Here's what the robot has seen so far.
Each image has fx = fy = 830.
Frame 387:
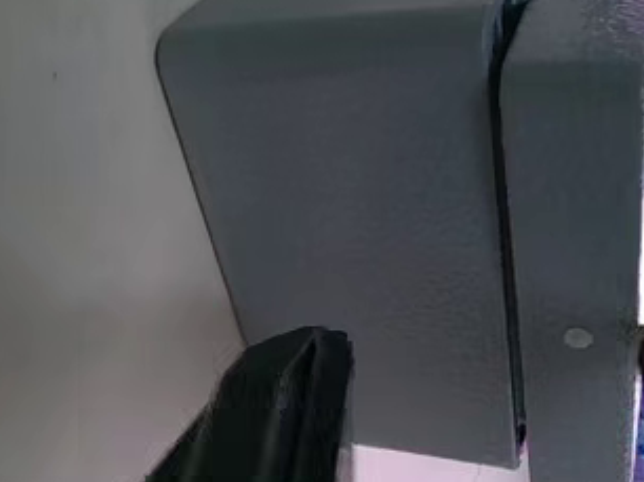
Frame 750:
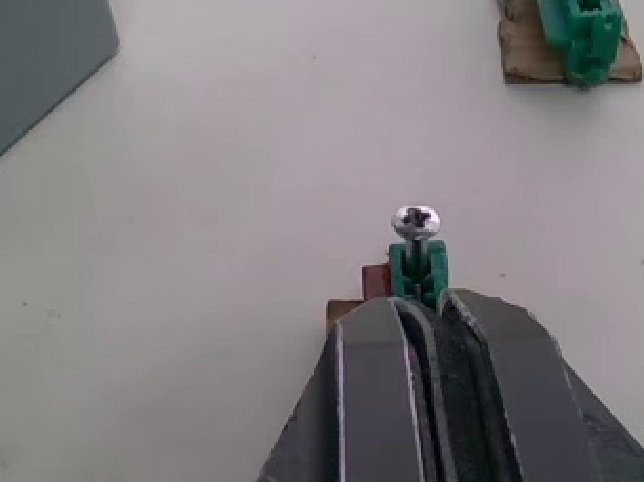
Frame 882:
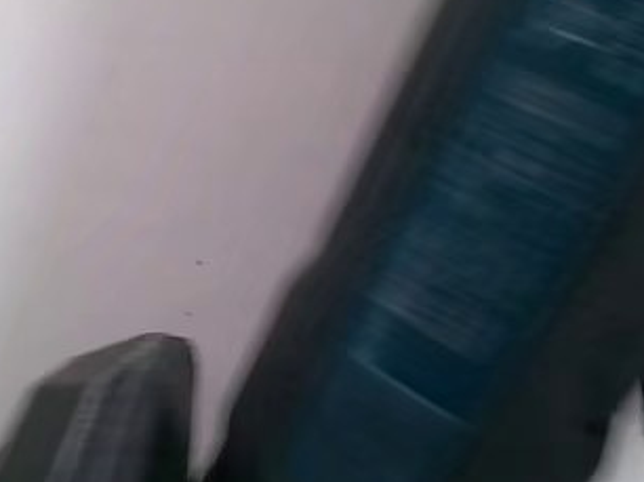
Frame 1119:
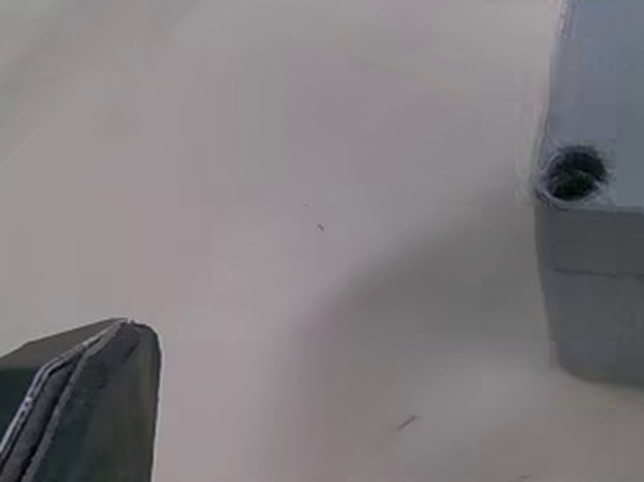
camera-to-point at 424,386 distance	14.7 cm
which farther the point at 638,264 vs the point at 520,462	The point at 520,462
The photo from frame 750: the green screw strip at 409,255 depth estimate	12.0 cm
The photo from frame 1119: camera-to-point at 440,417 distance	14.3 cm
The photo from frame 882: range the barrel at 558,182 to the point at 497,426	2.2 cm
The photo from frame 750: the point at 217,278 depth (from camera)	13.8 cm
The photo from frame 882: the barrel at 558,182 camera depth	6.8 cm
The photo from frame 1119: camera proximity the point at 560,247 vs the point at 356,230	The point at 560,247
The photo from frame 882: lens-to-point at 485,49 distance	7.3 cm
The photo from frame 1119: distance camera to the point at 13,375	7.3 cm
